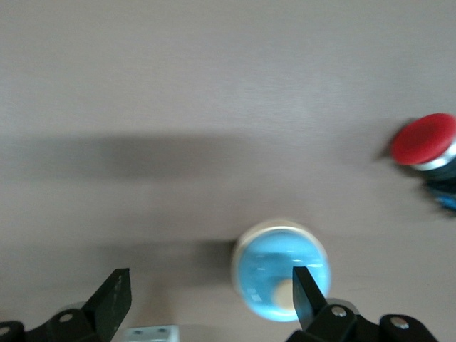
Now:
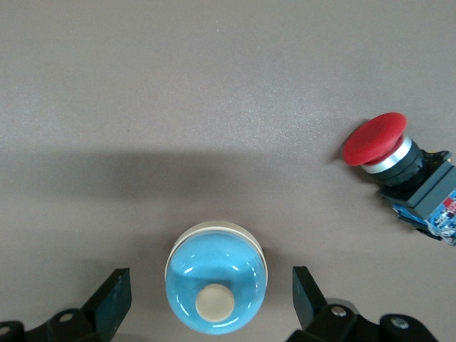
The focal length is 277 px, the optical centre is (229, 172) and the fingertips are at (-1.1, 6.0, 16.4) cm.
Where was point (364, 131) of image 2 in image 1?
[414, 131]
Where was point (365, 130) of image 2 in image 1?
[416, 130]
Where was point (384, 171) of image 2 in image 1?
[435, 169]
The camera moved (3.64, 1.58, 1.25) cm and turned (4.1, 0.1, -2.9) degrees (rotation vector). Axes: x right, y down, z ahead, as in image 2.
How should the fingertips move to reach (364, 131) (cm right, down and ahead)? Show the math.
Match in image 1: (414, 131)
Lens distortion: small
With the camera's turn undone = (414, 131) rotated by (-4.1, -0.1, 2.9) degrees = (413, 160)
Shift in x = 413 - 364 = 49 px
Pixels from centre = 413 - 229 = 184 px
Depth = (focal length * move right - pixels from centre * move ahead) / shift = (277 * 3.64 - 184 * 1.25) / 49 = (1008.28 - 230) / 49 = 778.28 / 49 = 15.9 cm
Right of the camera = (x - centre x) * depth / focal length = (364 - 229) * 15.9 / 277 = 7.7 cm
Down from the camera = (y - centre y) * depth / focal length = (131 - 172) * 15.9 / 277 = -2.4 cm
Offset = (right, down, depth) - fingertips = (7.7, -2.4, 15.9) - (-1.1, 6.0, 16.4) = (8.8, -8.4, -0.5) cm
Between the fingers? no
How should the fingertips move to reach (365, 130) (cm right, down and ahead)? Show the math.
Match in image 1: (416, 130)
Lens distortion: small
With the camera's turn undone = (416, 130) rotated by (-4.1, -0.1, 2.9) degrees = (415, 160)
Shift in x = 415 - 365 = 50 px
Pixels from centre = 415 - 229 = 186 px
Depth = (focal length * move right - pixels from centre * move ahead) / shift = (277 * 3.64 - 186 * 1.25) / 50 = (1008.28 - 232.5) / 50 = 775.78 / 50 = 15.5 cm
Right of the camera = (x - centre x) * depth / focal length = (365 - 229) * 15.5 / 277 = 7.6 cm
Down from the camera = (y - centre y) * depth / focal length = (130 - 172) * 15.5 / 277 = -2.4 cm
Offset = (right, down, depth) - fingertips = (7.6, -2.4, 15.5) - (-1.1, 6.0, 16.4) = (8.7, -8.4, -0.9) cm
Between the fingers? no
